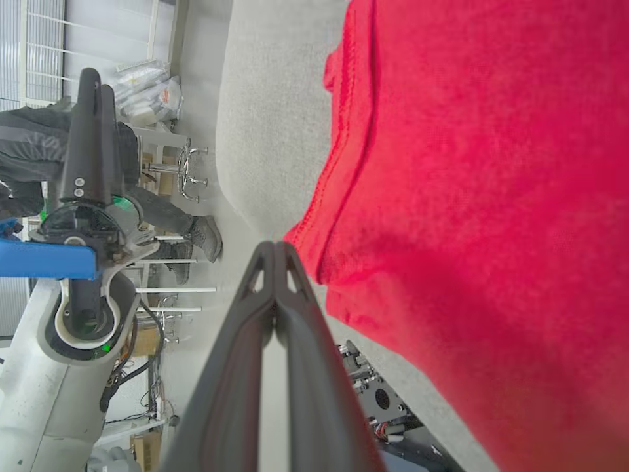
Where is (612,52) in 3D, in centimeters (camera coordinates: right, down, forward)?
(7.2, -4.5, 8.2)

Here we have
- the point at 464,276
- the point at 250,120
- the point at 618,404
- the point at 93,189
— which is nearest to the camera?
the point at 618,404

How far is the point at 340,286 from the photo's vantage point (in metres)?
0.157

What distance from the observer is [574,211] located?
9.0cm

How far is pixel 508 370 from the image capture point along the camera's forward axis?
105mm

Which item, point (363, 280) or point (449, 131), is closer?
point (449, 131)

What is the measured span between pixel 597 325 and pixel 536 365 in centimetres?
2.0

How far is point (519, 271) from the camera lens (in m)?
0.102

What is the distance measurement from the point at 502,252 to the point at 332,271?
0.075 metres

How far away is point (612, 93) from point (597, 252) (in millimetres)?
39

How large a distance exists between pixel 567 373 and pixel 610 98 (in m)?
0.072

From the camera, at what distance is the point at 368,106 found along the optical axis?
140 millimetres

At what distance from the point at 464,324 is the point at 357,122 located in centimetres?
9.1

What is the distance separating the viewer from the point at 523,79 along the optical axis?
98 mm

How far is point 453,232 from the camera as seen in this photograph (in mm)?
117

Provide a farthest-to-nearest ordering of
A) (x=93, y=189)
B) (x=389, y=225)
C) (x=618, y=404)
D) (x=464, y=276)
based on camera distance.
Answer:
(x=93, y=189) → (x=389, y=225) → (x=464, y=276) → (x=618, y=404)

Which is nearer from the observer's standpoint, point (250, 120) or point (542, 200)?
point (542, 200)

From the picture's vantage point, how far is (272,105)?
234 millimetres

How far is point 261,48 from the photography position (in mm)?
247

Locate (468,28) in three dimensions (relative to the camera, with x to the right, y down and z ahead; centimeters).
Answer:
(5.0, -6.8, 10.9)

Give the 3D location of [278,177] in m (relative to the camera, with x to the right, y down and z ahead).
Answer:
(-0.026, -0.041, 0.228)

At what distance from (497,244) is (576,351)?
3.4 centimetres

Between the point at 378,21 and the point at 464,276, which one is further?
the point at 378,21
